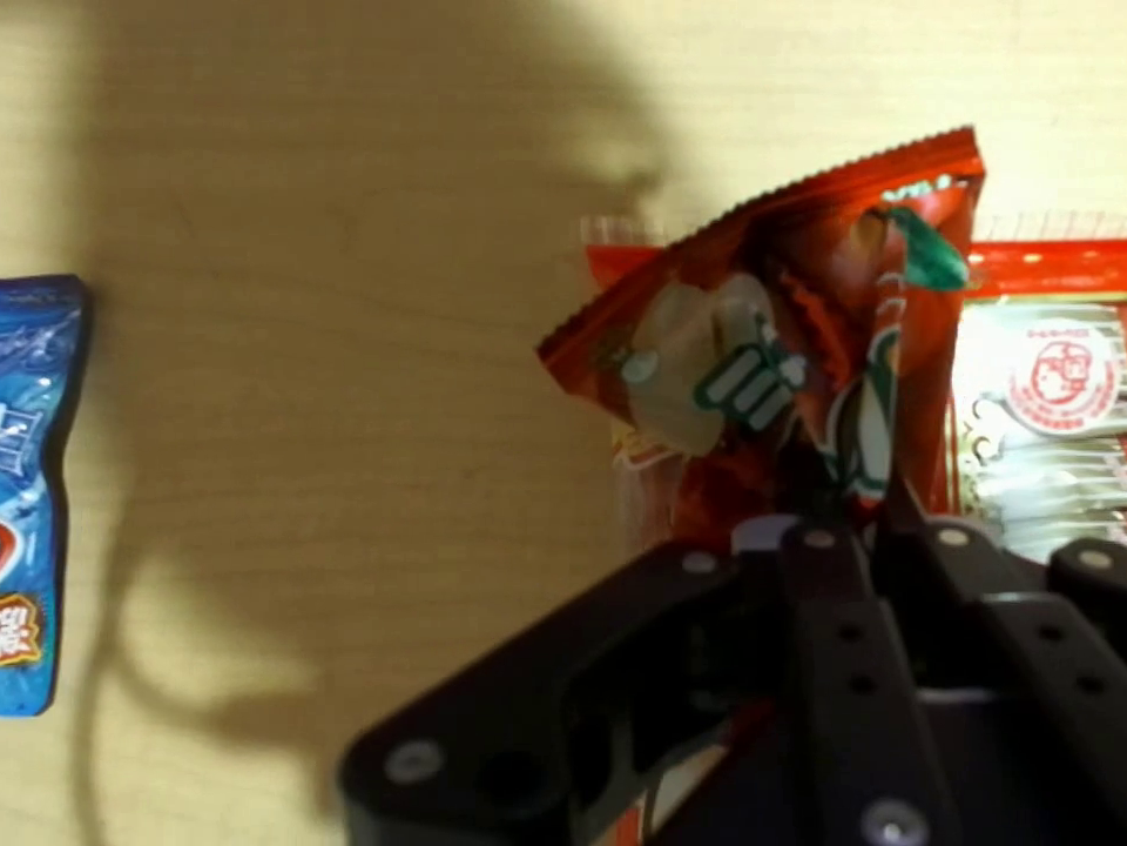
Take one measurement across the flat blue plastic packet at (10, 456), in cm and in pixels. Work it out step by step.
Actual size ≈ 12.1 cm
Endpoints: (10, 280), (10, 717)
Size in the image = 717 - 280 = 437 px
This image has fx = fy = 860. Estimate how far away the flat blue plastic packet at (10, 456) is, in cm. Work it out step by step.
Depth = focal length * actual size / size in the image = 860 * 12.1 / 437 = 23.8 cm
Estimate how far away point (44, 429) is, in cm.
23.5
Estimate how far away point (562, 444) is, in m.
0.23
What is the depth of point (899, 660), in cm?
9.5
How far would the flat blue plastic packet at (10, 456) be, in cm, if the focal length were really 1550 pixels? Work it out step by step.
Depth = focal length * actual size / size in the image = 1550 * 12.1 / 437 = 42.9 cm
